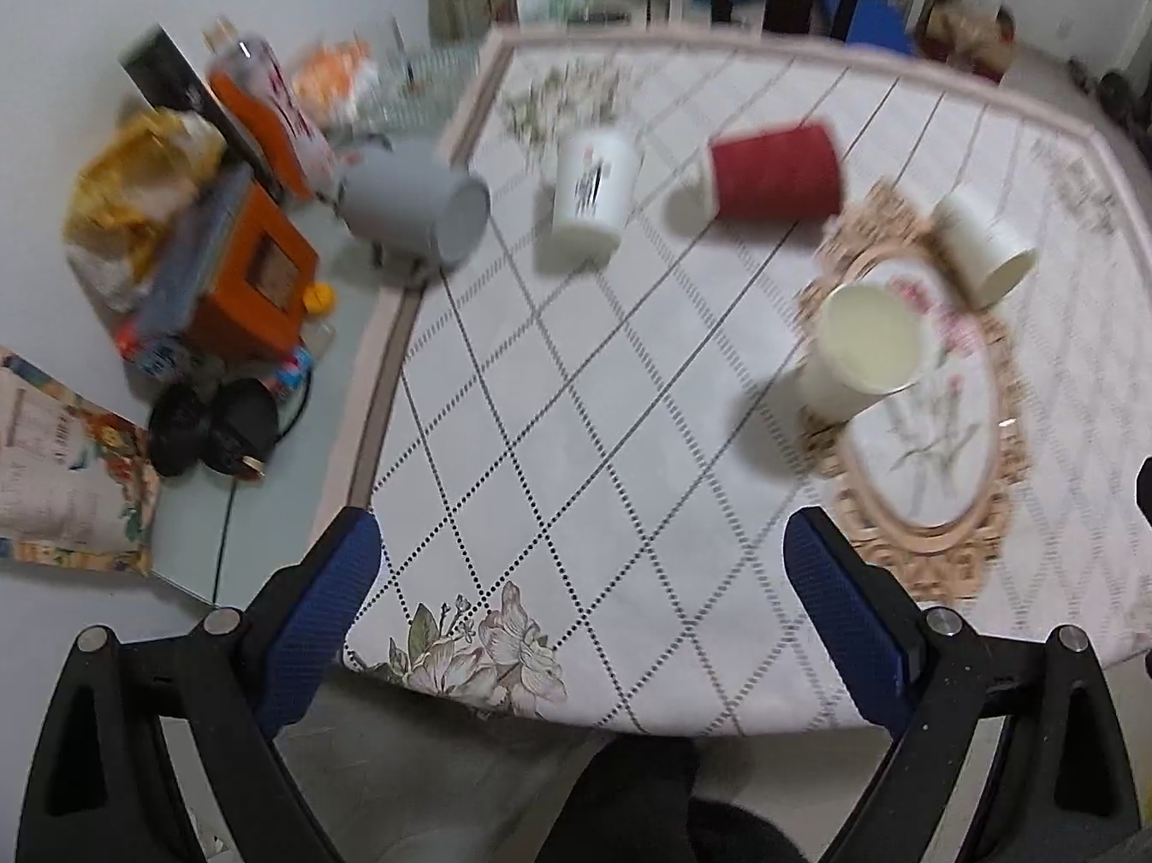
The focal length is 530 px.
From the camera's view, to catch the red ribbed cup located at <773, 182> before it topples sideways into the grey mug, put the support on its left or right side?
left
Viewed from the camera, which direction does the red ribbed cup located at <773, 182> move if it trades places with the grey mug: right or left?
left
